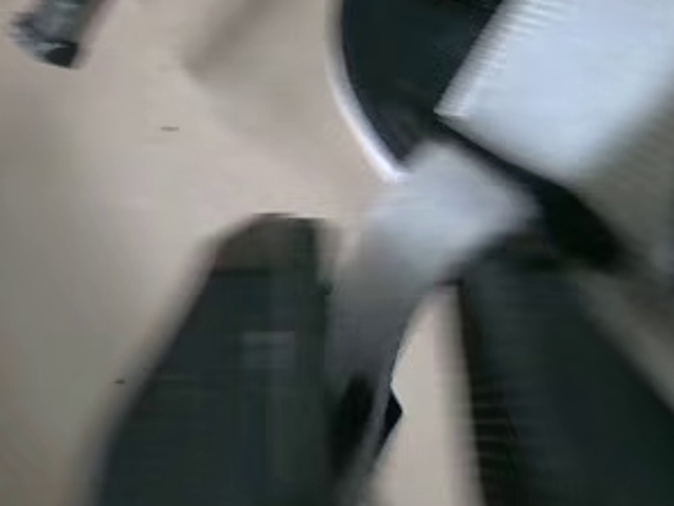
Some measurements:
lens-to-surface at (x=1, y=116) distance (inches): 8.2
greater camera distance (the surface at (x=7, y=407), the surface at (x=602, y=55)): surface at (x=7, y=407)
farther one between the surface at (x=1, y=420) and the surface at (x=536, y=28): surface at (x=1, y=420)
